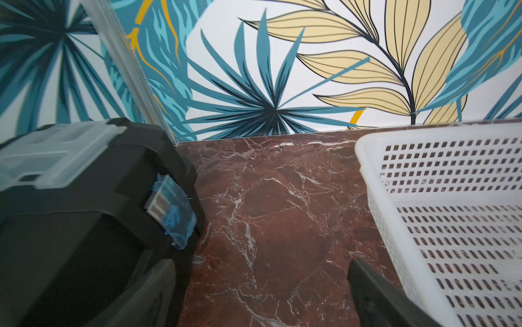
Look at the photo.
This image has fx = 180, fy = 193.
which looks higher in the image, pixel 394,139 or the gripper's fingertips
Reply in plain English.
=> In the image, pixel 394,139 appears higher than the gripper's fingertips.
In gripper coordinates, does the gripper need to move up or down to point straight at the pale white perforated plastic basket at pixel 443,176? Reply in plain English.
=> For pointing at the pale white perforated plastic basket at pixel 443,176, the required vertical shift in the gripper's own frame is down.
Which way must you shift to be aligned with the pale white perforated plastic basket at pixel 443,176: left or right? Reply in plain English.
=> In the photo, the pale white perforated plastic basket at pixel 443,176 is found to the right of the gripper.
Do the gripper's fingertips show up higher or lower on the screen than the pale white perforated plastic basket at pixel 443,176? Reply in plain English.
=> The gripper's fingertips are lower in the frame.
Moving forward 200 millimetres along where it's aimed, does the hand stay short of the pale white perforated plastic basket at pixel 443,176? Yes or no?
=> no
